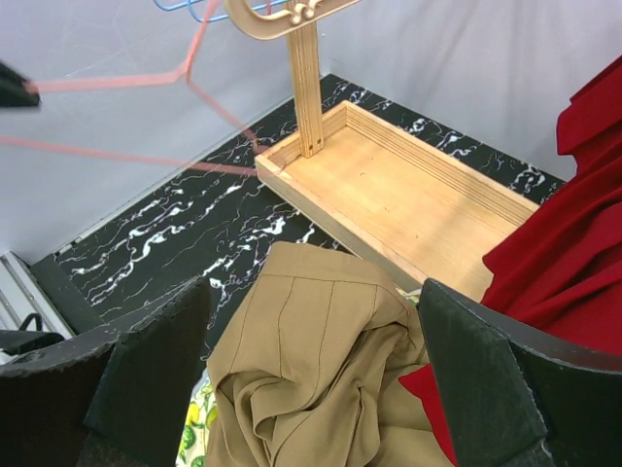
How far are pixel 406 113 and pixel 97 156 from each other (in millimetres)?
605

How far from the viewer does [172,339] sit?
0.367ft

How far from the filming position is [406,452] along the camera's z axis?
309 mm

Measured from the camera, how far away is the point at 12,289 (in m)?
0.59

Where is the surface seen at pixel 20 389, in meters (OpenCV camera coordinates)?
(-0.043, 0.022, 0.055)

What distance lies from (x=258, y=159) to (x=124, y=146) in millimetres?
245

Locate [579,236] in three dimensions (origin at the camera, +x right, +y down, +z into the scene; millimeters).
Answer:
(183, -1, 260)

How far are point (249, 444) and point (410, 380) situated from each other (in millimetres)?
146

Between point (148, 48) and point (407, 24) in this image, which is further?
point (407, 24)

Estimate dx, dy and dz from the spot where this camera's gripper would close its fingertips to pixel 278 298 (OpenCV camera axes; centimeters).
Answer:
(-3.2, 3.7, 20.9)

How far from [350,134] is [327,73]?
0.793 ft

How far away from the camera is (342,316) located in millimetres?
333

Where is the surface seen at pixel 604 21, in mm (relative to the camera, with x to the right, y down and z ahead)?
(383, -286, 501)

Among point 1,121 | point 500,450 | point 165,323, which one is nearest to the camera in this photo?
point 500,450

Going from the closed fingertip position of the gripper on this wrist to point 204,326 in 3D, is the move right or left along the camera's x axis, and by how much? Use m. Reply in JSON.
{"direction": "left", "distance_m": 0.040}

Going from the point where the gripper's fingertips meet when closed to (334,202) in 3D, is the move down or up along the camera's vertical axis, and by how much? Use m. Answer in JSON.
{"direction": "up", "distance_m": 0.080}

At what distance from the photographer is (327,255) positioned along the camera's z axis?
1.262ft

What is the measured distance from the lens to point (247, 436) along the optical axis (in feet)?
1.03

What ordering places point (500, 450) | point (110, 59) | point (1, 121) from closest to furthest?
1. point (500, 450)
2. point (1, 121)
3. point (110, 59)

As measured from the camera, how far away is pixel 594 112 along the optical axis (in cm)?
45.5

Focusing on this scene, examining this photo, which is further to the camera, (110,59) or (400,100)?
(400,100)

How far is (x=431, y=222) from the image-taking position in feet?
2.06

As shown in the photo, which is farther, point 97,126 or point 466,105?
point 466,105

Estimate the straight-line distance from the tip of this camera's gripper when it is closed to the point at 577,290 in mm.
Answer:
142

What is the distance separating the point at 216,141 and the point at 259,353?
0.56 metres

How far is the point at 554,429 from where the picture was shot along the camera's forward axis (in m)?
0.06

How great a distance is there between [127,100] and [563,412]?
0.73m
